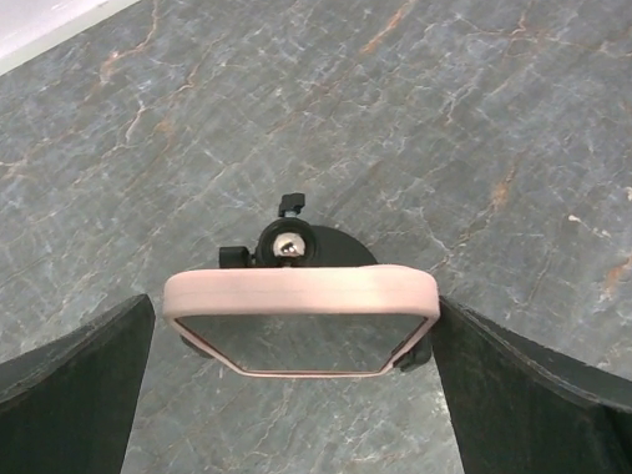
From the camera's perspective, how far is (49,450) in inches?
3.39

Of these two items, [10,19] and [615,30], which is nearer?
[615,30]

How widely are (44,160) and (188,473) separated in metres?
0.291

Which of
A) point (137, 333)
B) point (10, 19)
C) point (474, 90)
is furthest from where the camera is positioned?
point (10, 19)

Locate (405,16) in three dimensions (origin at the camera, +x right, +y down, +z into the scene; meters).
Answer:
(0.079, -0.193, 0.431)

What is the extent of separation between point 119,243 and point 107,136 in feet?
0.329

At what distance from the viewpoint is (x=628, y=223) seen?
37.0cm

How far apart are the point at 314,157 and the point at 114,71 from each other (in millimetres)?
207

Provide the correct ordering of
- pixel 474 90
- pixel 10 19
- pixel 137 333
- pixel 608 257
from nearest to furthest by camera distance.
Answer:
pixel 137 333
pixel 608 257
pixel 474 90
pixel 10 19

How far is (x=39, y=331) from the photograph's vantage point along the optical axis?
38.0 cm

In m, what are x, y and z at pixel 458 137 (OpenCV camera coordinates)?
(0.114, -0.080, 0.398)

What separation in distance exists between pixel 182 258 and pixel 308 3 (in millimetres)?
257

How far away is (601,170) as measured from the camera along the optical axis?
1.253 feet

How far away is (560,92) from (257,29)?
0.264m

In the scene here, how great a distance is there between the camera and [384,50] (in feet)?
1.391

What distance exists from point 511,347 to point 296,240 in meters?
0.114

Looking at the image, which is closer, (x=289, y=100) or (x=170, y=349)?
(x=170, y=349)

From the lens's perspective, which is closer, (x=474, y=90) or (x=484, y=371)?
(x=484, y=371)

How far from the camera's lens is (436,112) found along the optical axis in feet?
1.329

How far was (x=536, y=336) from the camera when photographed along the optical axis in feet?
1.159

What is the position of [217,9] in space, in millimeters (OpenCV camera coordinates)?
(-92, -211, 449)

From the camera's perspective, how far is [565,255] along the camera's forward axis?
36.7 centimetres

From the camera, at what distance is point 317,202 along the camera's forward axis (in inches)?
15.44
